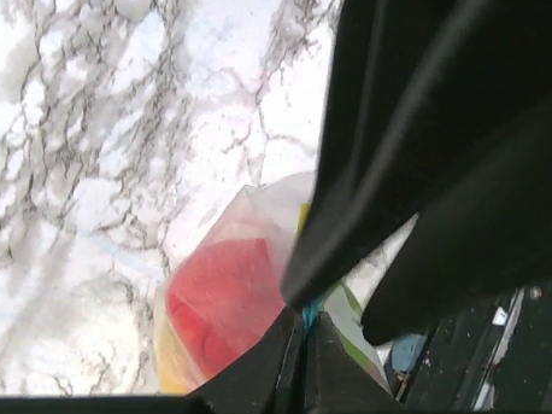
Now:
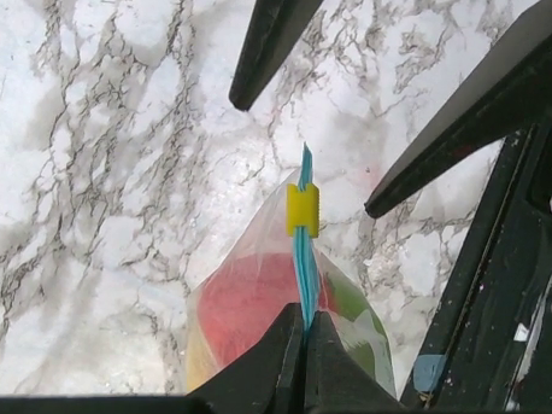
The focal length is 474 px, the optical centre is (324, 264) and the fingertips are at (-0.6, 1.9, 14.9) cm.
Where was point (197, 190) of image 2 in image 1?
[179, 155]
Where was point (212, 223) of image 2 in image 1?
[194, 191]
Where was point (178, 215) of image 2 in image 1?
[159, 180]
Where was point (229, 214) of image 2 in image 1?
[212, 182]
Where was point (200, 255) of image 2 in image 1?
[180, 223]
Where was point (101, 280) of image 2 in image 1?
[74, 245]
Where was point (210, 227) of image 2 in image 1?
[191, 195]
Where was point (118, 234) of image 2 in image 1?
[94, 197]
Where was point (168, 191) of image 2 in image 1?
[148, 154]
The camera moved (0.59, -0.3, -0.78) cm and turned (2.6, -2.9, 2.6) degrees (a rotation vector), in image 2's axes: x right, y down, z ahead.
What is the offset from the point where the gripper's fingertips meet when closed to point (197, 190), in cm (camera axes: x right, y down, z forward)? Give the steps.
Same point in image 1: (179, 155)
Lens distortion: small
Corrected for the turn = (179, 155) rotated by (-2.6, 2.9, -2.6) degrees = (202, 185)
Disparity in x = 202 - 197 = 5 px, too small to triangulate
Depth by eye ≈ 38.1 cm
Right of the camera = (x - centre x) × depth / focal length = (197 - 324) × 38.1 / 474 = -10.2 cm
Down from the camera = (y - centre y) × depth / focal length = (190 - 264) × 38.1 / 474 = -5.9 cm
From the fingertips = (right, down, depth) - fingertips = (-10.2, -5.9, 38.1) - (-0.6, 1.9, 14.9) = (-9.6, -7.8, 23.2) cm
If I closed now, would that point be between the fingertips? no
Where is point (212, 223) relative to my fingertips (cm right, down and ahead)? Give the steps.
Same point in image 1: (194, 191)
Lens distortion: small
Corrected for the turn = (194, 191) rotated by (-2.6, 2.9, -2.6) degrees = (217, 219)
Disparity in x = 217 - 212 = 5 px, too small to triangulate
Depth by eye ≈ 38.0 cm
Right of the camera = (x - centre x) × depth / focal length = (212 - 324) × 38.0 / 474 = -9.0 cm
Down from the camera = (y - centre y) × depth / focal length = (223 - 264) × 38.0 / 474 = -3.3 cm
From the fingertips = (right, down, depth) - fingertips = (-9.0, -3.3, 38.0) - (-0.6, 1.9, 14.9) = (-8.4, -5.2, 23.1) cm
If I closed now, would that point be between the fingertips? no
